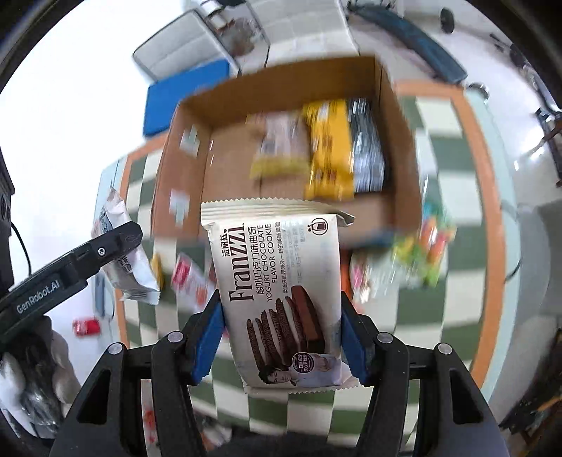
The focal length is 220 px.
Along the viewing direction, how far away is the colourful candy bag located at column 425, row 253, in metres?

0.241 metres

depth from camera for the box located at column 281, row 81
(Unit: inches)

10.0 inches

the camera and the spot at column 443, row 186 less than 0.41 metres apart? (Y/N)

Y

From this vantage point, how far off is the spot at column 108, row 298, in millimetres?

463 millimetres

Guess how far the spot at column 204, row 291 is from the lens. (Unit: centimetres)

34.3 centimetres

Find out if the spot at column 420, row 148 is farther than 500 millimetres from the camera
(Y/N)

N

